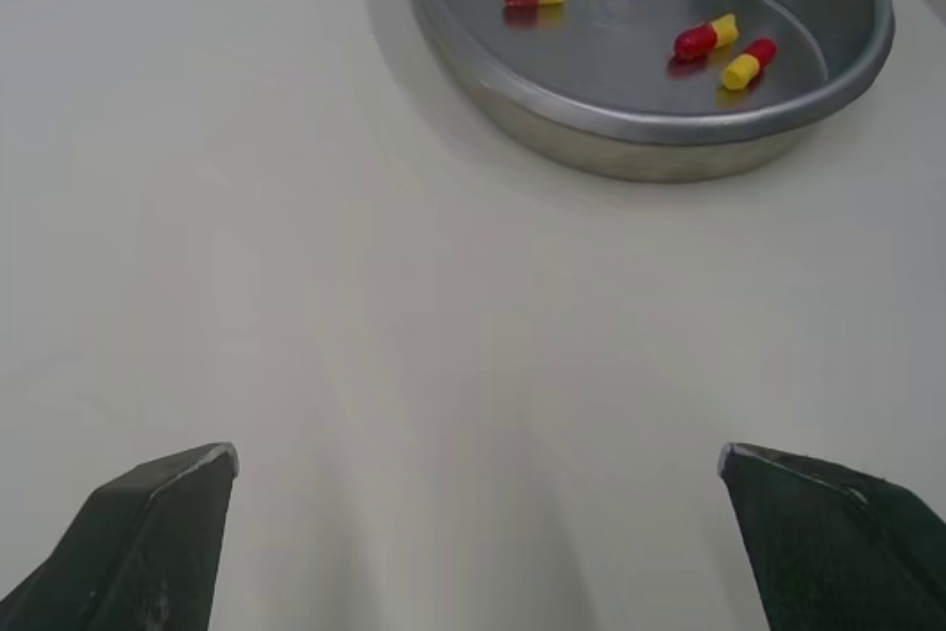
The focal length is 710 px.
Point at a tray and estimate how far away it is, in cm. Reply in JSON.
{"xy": [614, 81], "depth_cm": 19.1}
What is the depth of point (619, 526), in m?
0.139
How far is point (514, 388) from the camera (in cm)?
15.3
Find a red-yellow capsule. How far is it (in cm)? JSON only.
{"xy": [757, 58], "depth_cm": 19.1}
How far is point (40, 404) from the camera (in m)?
0.155
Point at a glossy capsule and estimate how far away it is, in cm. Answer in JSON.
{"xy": [696, 42], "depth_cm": 19.3}
